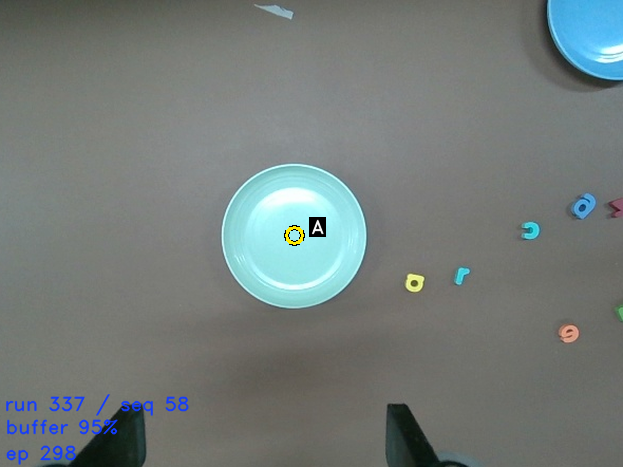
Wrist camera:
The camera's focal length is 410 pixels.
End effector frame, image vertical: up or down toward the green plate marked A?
Aiming the end effector at the green plate marked A requires, in the camera image, a move up.
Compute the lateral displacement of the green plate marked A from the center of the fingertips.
Taken left-right from the claw, the green plate marked A is located 0.5 inches right.
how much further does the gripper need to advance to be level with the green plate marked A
The approach depth from the fingertips to the green plate marked A is about 16.5 inches.
